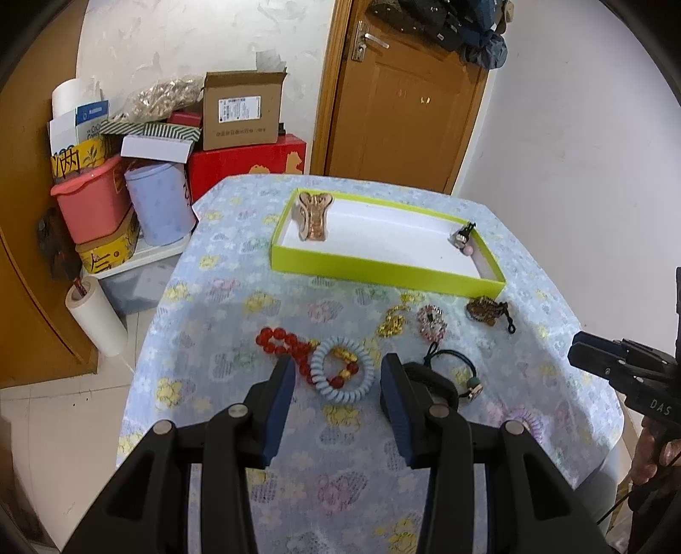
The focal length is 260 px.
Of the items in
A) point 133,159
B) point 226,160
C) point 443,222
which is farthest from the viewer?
point 226,160

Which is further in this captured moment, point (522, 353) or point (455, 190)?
point (455, 190)

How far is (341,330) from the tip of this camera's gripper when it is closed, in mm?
100

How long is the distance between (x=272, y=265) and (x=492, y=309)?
0.255 meters

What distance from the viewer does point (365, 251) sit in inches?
12.65

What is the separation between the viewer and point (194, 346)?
0.637 feet

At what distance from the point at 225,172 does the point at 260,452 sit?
2.764 feet

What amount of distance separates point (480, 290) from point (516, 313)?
7.0 cm

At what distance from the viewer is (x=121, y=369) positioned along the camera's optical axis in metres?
0.605

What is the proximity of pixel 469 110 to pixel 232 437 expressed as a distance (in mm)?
1594

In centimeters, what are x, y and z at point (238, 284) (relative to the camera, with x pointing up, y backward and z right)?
(0.8, -25.2, -9.9)

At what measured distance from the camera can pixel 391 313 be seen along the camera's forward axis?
0.834ft

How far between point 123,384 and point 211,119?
2.785 feet

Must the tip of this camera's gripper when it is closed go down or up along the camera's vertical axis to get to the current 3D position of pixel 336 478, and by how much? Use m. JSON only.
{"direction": "down", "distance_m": 0.088}

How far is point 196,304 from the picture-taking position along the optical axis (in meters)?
0.226

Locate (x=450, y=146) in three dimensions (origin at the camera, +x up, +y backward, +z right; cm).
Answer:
(79.7, -117.4, 62.8)

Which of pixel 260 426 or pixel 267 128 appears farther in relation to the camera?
pixel 267 128

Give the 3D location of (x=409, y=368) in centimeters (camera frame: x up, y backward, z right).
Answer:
(-5.9, -19.2, 5.7)

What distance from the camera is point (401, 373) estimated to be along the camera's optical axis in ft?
0.326

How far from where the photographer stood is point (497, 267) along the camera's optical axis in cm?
29.6

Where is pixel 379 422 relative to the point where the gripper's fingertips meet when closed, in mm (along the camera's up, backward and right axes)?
(-62, -44, 32)

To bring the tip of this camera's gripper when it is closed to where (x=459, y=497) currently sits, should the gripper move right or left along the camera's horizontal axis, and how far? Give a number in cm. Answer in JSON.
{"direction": "right", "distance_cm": 2.9}

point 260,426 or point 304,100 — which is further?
point 304,100

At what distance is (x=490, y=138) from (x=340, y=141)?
924 mm

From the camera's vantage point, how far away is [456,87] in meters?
0.897

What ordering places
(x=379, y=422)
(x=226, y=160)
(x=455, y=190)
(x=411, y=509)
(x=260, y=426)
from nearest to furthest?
1. (x=260, y=426)
2. (x=411, y=509)
3. (x=379, y=422)
4. (x=226, y=160)
5. (x=455, y=190)

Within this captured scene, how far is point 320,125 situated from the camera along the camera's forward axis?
876 millimetres
